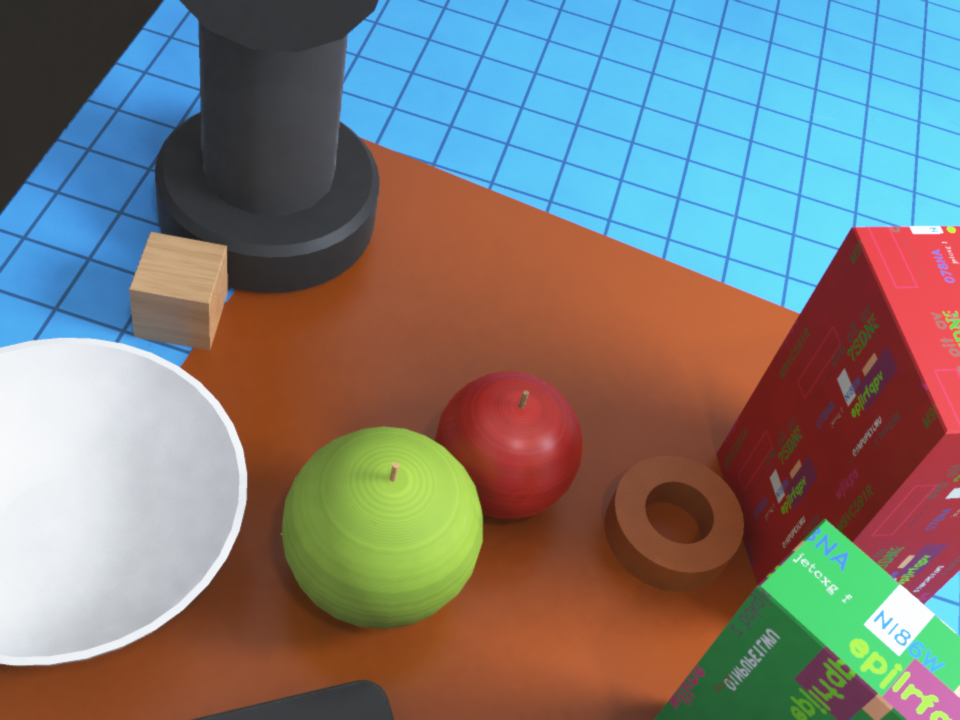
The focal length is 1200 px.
Estimate how far the cube at pixel <179, 291> lies from the box at pixel <862, 413> in the physical scene. In inches, please. Return JSON.
Answer:
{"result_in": 11.9}
Is the cube at pixel <179, 291> less than 50 inches out from the lens? Return JSON.
Answer:
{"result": true}
Can you tell how far the box at pixel <862, 413> is from the camera? In inches, please. Return JSON.
Answer:
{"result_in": 17.9}
the camera and the point at <821, 513> more than 10 inches apart? Return JSON.
Answer:
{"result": true}
